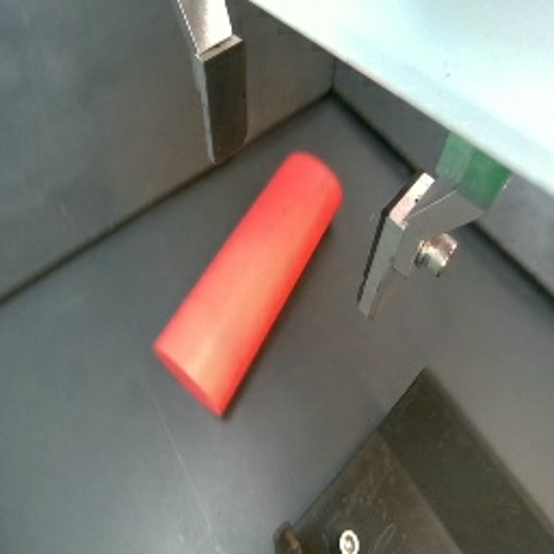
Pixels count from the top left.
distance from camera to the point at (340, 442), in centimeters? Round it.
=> 20 cm
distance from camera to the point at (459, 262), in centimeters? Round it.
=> 26 cm
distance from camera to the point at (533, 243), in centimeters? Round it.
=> 24 cm
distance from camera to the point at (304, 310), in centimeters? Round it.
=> 24 cm
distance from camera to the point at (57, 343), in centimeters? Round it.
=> 23 cm
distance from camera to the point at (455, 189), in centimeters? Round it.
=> 10 cm
